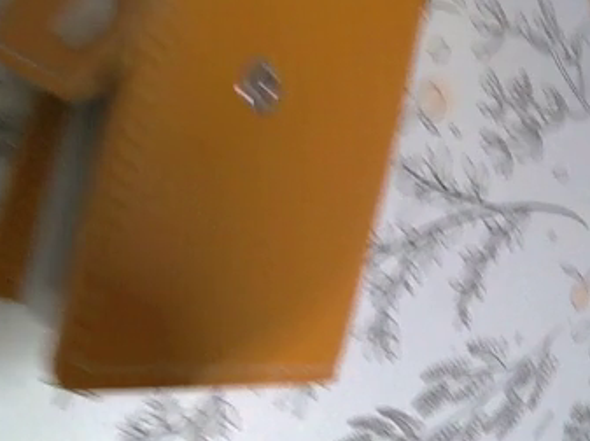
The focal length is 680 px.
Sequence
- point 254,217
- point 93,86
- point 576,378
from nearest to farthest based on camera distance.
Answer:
point 93,86 → point 254,217 → point 576,378

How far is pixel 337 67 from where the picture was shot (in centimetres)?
12.9

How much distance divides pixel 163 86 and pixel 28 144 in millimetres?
43

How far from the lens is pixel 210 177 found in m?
0.11

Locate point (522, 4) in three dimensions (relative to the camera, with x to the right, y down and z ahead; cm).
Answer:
(6.7, -6.4, 19.7)

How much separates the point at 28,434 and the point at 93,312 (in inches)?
1.97

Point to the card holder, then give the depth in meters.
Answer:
[231,126], 0.111 meters

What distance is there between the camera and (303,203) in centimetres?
12.8

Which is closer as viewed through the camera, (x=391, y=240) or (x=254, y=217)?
(x=254, y=217)

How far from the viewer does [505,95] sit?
196 millimetres

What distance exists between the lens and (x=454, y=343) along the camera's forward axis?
190 mm

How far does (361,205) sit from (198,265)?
4.4 centimetres

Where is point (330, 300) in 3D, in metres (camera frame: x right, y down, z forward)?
(0.007, 0.017, 0.141)

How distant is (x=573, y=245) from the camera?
8.48 inches

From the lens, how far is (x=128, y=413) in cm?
14.3

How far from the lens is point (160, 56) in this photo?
0.10 metres

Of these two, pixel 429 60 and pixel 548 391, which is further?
pixel 548 391
